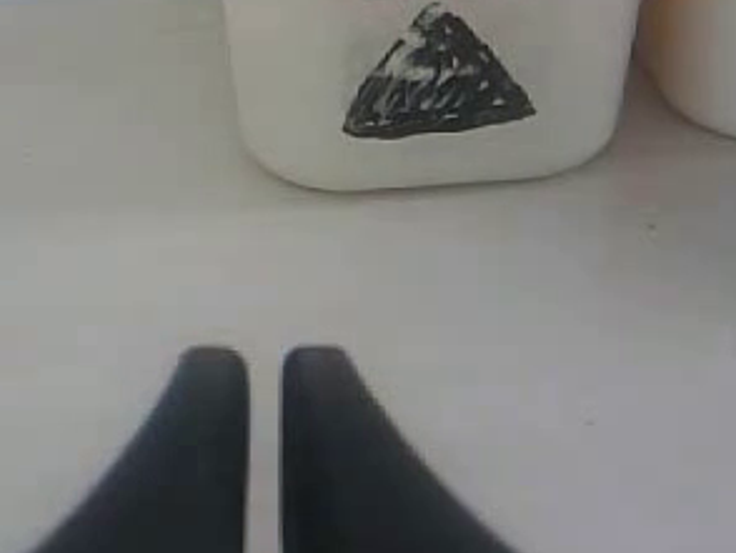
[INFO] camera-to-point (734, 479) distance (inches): 15.1
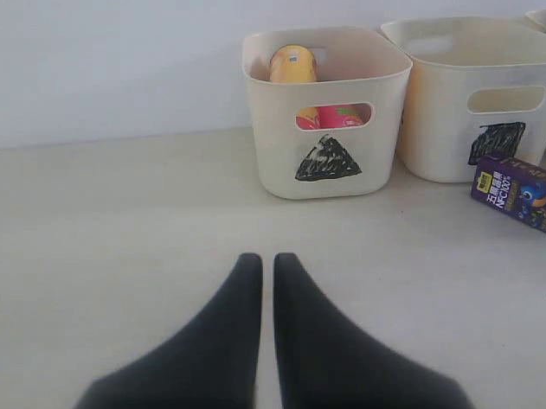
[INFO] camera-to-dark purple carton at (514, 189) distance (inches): 17.2
